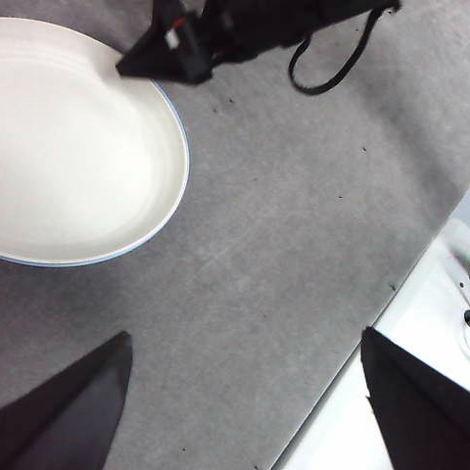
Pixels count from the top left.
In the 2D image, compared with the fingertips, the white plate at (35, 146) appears higher.
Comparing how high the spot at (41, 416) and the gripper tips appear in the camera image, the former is lower.
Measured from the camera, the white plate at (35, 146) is 33.6 cm away.
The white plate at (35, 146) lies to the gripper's left.
